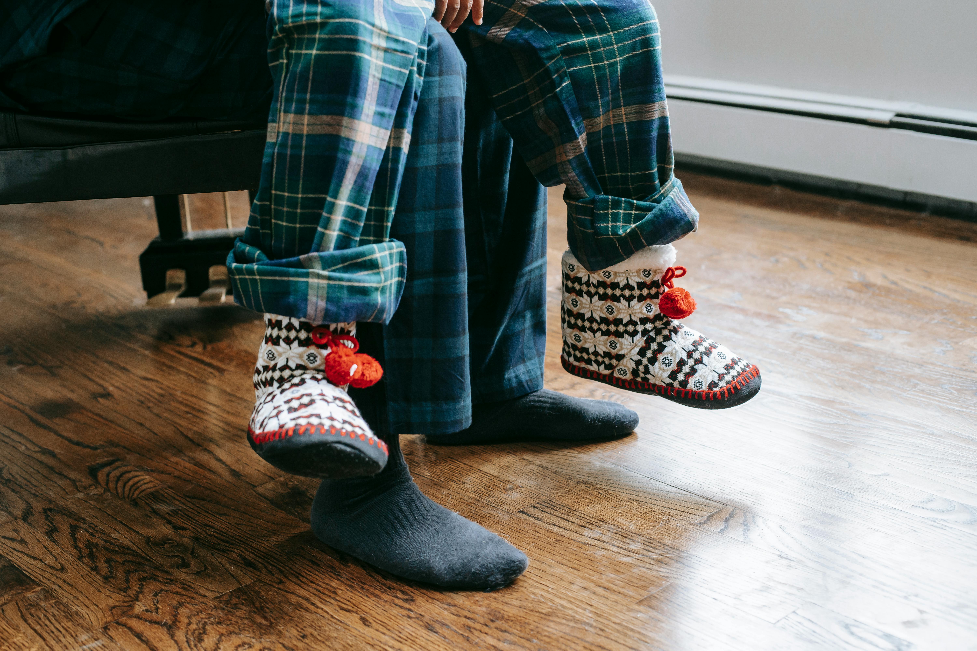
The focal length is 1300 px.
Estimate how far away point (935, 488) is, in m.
1.29
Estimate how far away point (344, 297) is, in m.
1.08
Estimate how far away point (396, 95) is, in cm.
111.2
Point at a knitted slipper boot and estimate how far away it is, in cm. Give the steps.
Pixel: (646, 334)
Edge pixels: (564, 277), (745, 400)
Apparent span = √((745 − 564)² + (400 − 277)²) = 219 px
Physical span ≈ 22.1 cm
Distance from the camera = focal length × physical span / apparent span = 1300 × 22.1 / 219 = 131.2 cm
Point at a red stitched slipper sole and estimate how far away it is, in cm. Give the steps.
Pixel: (681, 394)
Edge pixels: (564, 367), (755, 394)
Apparent span = √((755 − 564)² + (394 − 367)²) = 193 px
Physical span ≈ 19.4 cm
Distance from the camera = focal length × physical span / apparent span = 1300 × 19.4 / 193 = 130.7 cm
